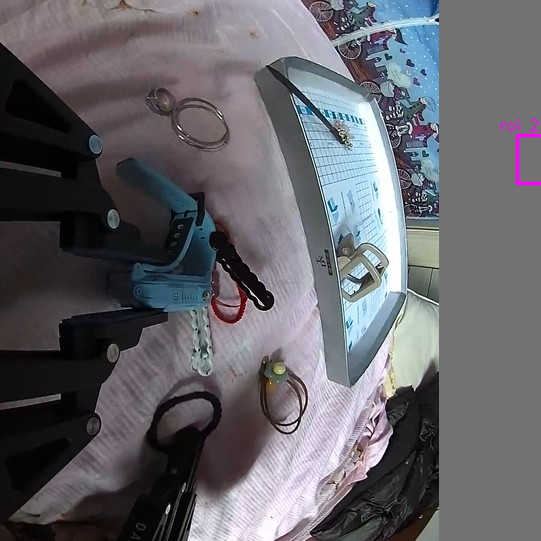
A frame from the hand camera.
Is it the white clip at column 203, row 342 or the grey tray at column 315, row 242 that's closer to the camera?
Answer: the white clip
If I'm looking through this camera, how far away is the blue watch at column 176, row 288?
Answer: 11.7 cm
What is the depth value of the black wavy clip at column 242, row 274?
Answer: 14.8 cm
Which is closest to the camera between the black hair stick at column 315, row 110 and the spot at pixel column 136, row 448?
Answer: the spot at pixel column 136, row 448
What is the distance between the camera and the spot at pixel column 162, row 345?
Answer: 14.1 cm
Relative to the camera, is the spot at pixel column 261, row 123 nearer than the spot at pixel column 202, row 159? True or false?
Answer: false
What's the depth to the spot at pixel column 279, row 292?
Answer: 19.9 cm
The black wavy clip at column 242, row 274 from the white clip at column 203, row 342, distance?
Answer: 5.4 cm
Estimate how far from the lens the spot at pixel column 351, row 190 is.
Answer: 25.5 cm
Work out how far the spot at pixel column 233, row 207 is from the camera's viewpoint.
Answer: 16.9 cm
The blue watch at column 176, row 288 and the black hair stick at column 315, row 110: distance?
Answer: 20.1 cm
